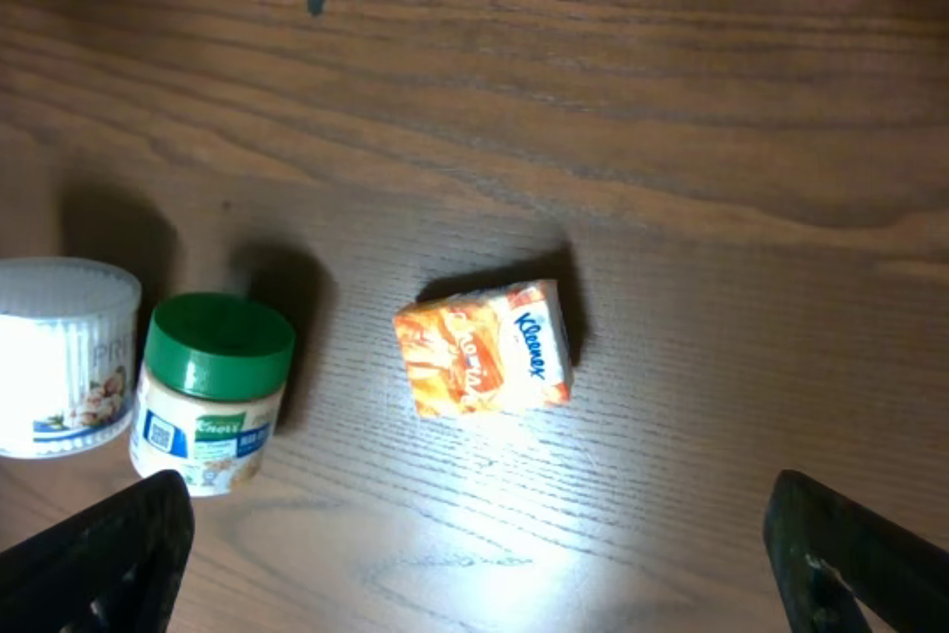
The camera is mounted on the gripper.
Compared to the green-lidded jar at x=220, y=336, is the orange packet at x=482, y=340 more to the left or to the right in this photo?
right
is the orange packet at x=482, y=340 too wide for a gripper opening of 70 mm? Yes or no?
No.
